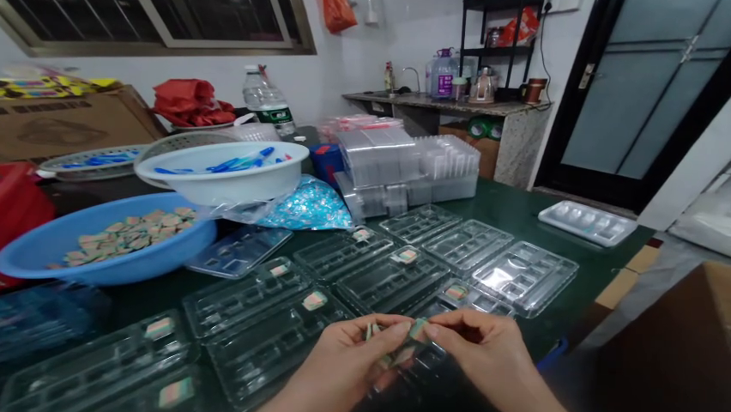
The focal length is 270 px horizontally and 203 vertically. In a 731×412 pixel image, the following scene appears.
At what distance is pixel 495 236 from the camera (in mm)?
483

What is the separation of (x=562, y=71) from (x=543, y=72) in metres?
0.110

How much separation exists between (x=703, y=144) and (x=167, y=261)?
6.602 feet

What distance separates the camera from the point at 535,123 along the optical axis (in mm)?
1416

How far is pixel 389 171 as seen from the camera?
53.7 centimetres

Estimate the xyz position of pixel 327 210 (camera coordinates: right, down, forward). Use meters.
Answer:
(-0.072, 0.012, 0.587)

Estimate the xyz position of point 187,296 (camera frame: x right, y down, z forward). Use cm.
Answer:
(-26.0, 18.5, 47.1)

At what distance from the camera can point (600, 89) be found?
134.0 cm

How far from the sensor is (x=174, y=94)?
117.3 centimetres

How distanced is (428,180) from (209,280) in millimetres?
455

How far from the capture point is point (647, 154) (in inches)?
49.16

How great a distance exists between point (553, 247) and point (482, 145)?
4.496ft

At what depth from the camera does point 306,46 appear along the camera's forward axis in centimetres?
207.6

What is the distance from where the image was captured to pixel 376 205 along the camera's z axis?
59.5cm

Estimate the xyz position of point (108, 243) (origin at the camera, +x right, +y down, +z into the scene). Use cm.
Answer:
(-46.2, 9.3, 60.9)

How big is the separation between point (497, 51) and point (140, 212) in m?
1.877

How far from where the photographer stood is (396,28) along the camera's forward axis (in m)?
1.977

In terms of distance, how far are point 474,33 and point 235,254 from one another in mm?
1919
